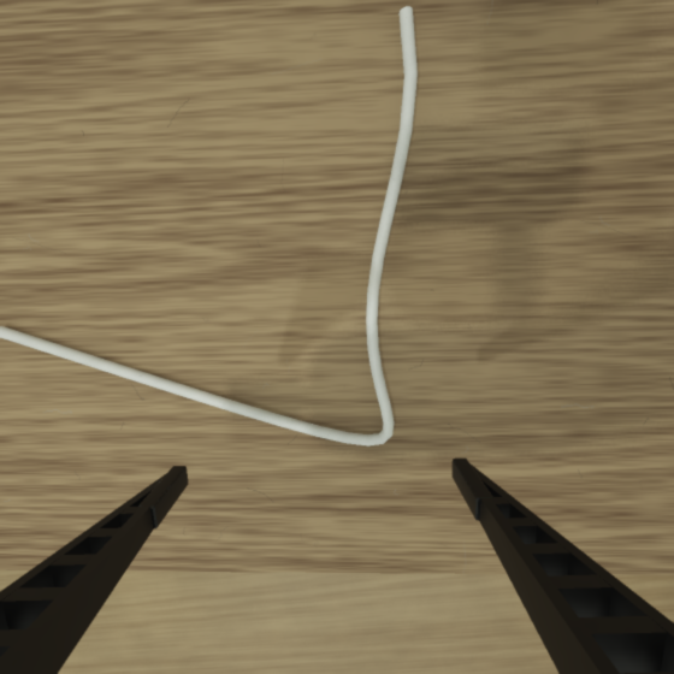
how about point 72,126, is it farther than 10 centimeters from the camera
yes
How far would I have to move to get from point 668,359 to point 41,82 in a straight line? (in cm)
That's roughly 39.6 centimeters.
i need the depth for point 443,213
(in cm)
Roughly 19.6 centimeters from the viewpoint.
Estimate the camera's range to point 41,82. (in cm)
Estimated at 19.1 centimeters.
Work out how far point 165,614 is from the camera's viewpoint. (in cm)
Somewhere near 25.2 centimeters.
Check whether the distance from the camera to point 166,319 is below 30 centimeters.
yes
